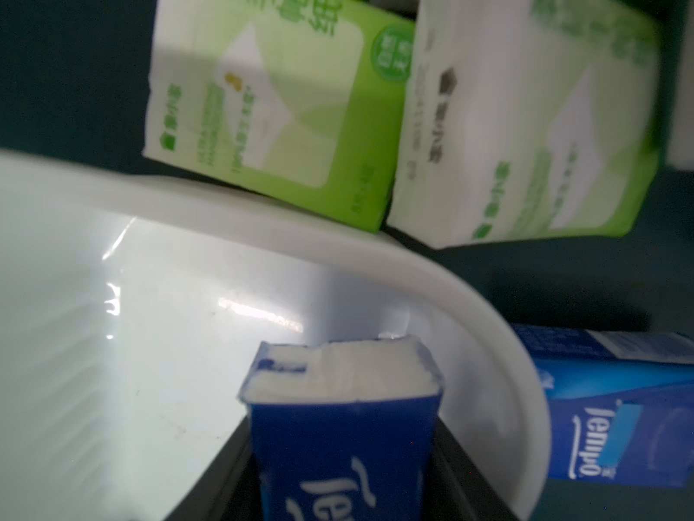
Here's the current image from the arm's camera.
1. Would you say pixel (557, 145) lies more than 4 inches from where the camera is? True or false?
False.
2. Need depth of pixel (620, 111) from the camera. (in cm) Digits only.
6.7
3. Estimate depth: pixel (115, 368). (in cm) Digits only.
12.5
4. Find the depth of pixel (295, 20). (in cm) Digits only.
7.1
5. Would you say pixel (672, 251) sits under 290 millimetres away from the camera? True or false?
True.
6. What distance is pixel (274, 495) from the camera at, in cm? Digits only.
6.5
